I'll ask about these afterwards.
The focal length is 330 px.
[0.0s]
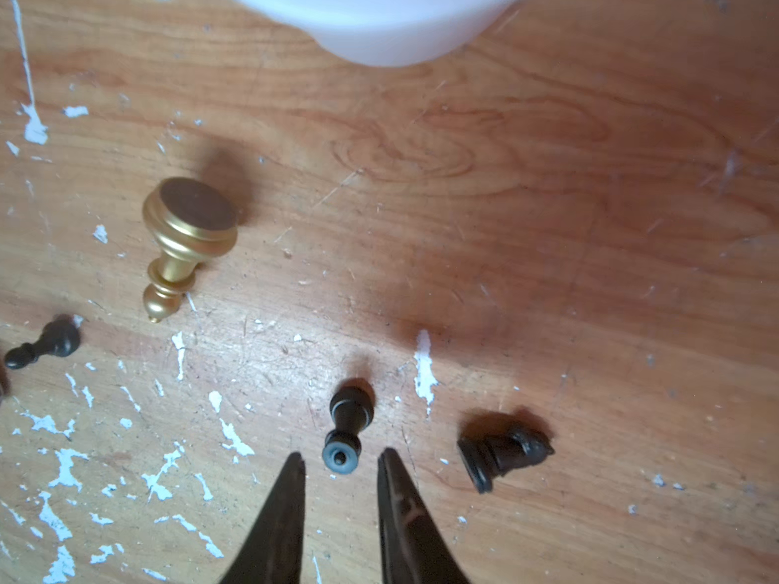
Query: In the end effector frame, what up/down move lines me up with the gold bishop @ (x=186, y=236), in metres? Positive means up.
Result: +0.053
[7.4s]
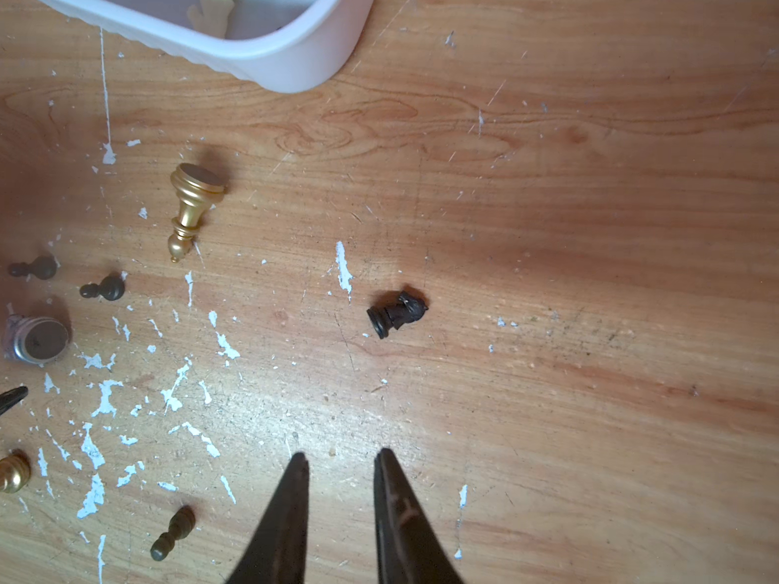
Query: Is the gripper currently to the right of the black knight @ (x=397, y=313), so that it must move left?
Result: No.
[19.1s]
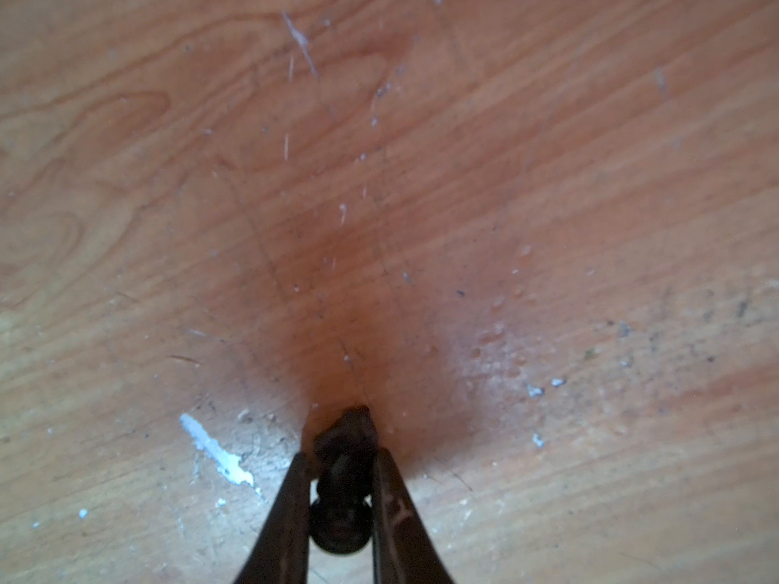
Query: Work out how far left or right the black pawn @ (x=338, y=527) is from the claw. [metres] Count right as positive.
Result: -0.002
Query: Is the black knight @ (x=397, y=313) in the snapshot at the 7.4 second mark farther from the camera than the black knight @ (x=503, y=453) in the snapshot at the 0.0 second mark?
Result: Yes.
